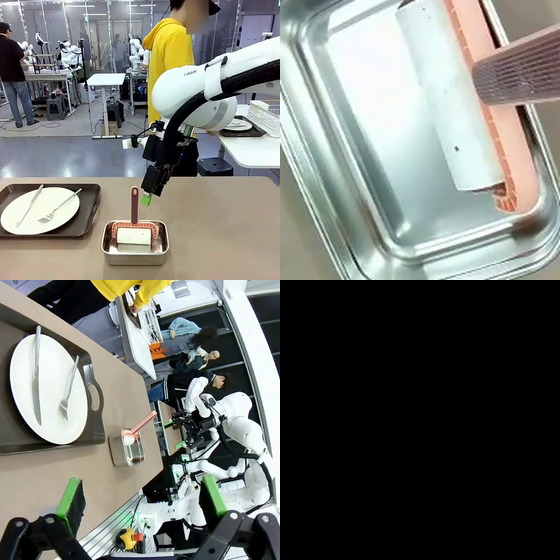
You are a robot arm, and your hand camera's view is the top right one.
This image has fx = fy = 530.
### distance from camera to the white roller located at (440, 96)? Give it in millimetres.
260

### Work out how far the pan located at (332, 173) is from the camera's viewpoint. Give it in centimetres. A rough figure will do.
30

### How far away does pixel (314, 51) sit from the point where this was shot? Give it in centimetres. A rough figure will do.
31

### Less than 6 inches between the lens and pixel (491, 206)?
Nope

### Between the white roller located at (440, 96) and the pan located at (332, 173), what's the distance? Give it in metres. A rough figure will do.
0.08

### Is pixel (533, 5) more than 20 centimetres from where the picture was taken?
Yep

